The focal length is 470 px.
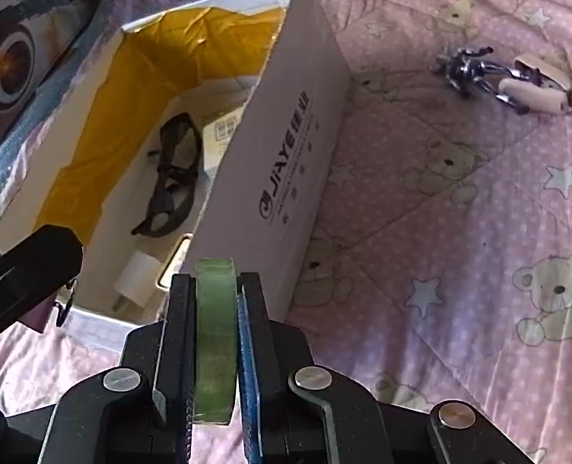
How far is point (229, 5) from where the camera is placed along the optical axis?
15.33 inches

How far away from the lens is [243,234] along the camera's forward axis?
0.27 m

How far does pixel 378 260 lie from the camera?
322 mm

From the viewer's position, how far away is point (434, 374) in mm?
265

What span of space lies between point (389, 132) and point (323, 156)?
6.3cm

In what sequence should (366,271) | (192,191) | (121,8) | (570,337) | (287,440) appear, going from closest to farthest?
(287,440)
(570,337)
(366,271)
(192,191)
(121,8)

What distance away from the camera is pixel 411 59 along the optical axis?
0.41 meters

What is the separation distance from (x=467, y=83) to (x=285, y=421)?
36.2 cm

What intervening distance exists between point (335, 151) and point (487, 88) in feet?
0.46

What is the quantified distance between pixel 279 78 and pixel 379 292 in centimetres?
15.7

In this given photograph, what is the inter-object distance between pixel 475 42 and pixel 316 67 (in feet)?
0.55

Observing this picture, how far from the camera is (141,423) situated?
0.07 meters

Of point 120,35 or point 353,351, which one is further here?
point 120,35

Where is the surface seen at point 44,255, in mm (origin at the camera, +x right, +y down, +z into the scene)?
(-70, 9, 125)

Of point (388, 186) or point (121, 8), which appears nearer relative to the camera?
point (388, 186)

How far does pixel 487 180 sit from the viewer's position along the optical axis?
316mm

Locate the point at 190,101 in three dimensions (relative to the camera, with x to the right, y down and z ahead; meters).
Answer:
(-0.108, -0.149, 0.513)

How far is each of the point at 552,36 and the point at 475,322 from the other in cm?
26.7

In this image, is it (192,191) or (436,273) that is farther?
(192,191)

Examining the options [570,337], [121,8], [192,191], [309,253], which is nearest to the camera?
[570,337]

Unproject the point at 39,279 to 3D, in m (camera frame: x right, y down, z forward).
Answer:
(-0.071, 0.016, 0.124)

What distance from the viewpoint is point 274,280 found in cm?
30.7

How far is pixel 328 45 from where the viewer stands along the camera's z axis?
14.60 inches
